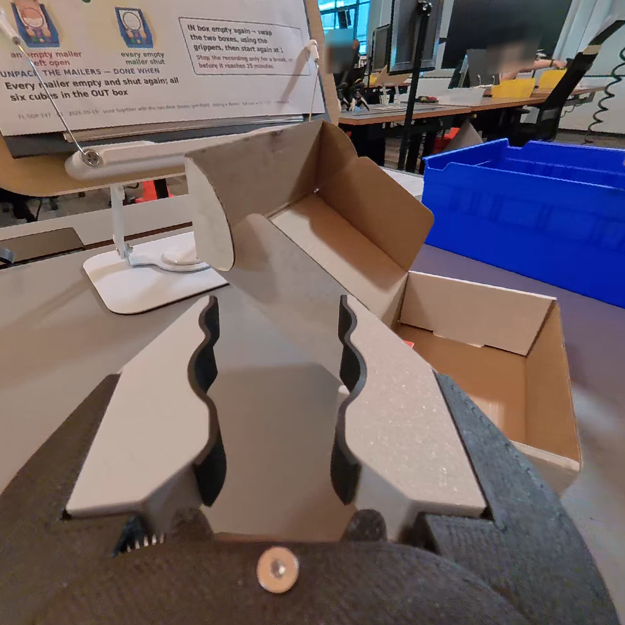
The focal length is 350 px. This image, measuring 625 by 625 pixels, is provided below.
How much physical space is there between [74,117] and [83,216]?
395mm

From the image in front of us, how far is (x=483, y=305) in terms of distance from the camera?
281 millimetres

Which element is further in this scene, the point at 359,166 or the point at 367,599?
the point at 359,166

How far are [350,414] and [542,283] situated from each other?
399 millimetres

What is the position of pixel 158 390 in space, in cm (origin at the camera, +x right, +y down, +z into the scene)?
(-3.9, 2.0, 8.3)

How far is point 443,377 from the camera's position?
9.4 centimetres

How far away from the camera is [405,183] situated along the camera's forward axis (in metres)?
0.749

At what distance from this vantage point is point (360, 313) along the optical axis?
0.122 metres

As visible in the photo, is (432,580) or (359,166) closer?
(432,580)

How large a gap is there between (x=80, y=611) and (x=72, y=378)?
261mm

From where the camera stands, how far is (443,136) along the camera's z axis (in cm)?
347.8

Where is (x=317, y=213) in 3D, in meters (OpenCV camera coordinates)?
(0.002, -0.074, 0.269)

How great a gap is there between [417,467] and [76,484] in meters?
0.066

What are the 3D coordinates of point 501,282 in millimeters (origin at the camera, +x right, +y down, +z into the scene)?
(203, -31, 398)

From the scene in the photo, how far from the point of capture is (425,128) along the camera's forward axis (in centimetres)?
280.9

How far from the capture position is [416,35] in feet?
4.096

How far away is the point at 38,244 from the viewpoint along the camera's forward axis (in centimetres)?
46.3

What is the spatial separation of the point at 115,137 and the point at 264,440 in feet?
0.800

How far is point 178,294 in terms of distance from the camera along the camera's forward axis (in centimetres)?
35.1

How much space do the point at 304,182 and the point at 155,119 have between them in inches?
5.02
